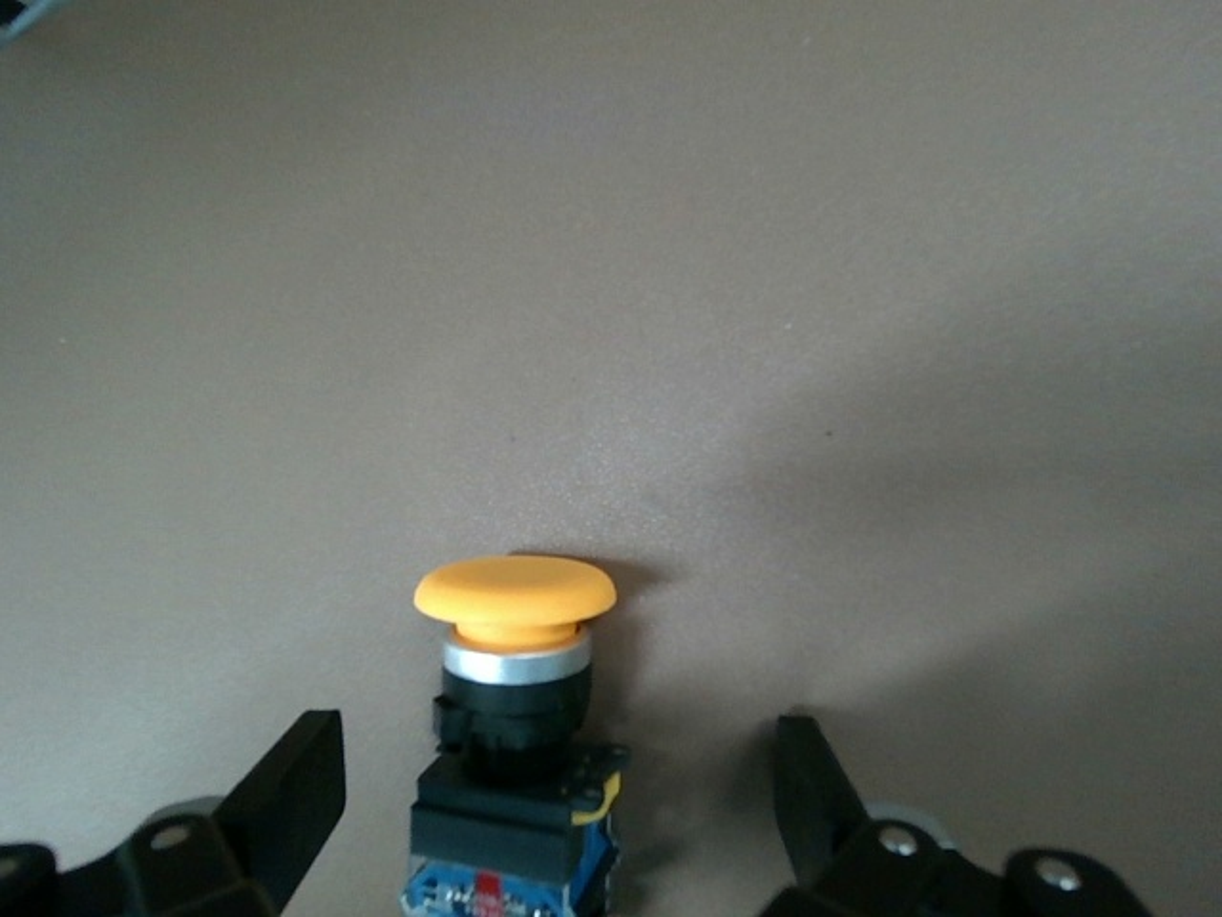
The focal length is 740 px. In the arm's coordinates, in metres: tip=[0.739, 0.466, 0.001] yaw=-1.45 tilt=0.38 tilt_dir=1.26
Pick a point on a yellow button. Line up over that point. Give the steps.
Yellow button: pixel (510, 736)
Going straight down, the gripper lands at: (567, 730)
Gap right in the picture ≈ 0.001 m
Gap up in the picture ≈ 0.008 m
Picture right, in the arm's axes = (cos(yaw), sin(yaw)) = (cos(-1.45), sin(-1.45)) = (0.121, -0.993)
Picture up, in the arm's axes = (-sin(yaw), cos(yaw)) = (0.993, 0.121)
Move = gap right × picture right + gap up × picture up = 0.001 × (0.121, -0.993) + 0.008 × (0.993, 0.121) = (0.008, 0.000) m
New position = tip + move = (0.739, 0.466) + (0.008, 0.000) = (0.747, 0.466) m
Length of the move = √(0.008² + 0.000²) = 0.008 m
Already lined up (within 0.02 m)? 0.008 < 0.02, so yes
